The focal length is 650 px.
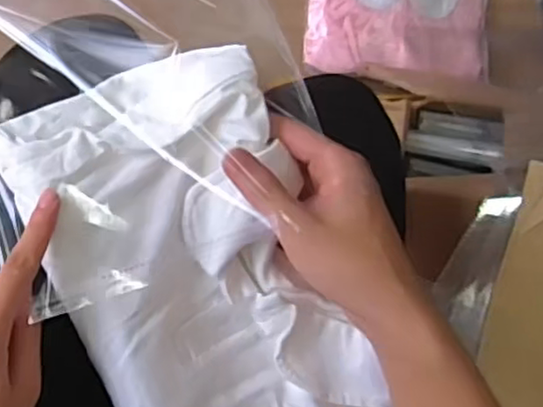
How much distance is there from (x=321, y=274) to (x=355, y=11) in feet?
2.57

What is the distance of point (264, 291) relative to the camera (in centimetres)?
42.2

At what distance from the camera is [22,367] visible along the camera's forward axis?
0.34 metres

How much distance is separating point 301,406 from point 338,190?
0.14m

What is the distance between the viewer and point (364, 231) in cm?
37.1

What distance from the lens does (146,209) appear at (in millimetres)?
387

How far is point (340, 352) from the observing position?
43.7 cm

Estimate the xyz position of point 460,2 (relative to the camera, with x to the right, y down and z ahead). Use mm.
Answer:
(308, -341, 1142)

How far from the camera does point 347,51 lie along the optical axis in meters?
1.07

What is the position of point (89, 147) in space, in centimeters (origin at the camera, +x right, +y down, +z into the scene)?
(-11.1, -3.3, 38.0)

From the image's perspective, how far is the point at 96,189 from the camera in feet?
1.23

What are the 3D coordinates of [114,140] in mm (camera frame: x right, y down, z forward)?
(-97, -38, 387)

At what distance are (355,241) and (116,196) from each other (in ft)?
0.45

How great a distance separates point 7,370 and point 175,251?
118mm

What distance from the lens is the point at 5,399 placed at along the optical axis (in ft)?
1.08

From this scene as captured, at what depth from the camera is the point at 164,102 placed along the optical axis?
15.76 inches

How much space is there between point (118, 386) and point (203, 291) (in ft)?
0.25
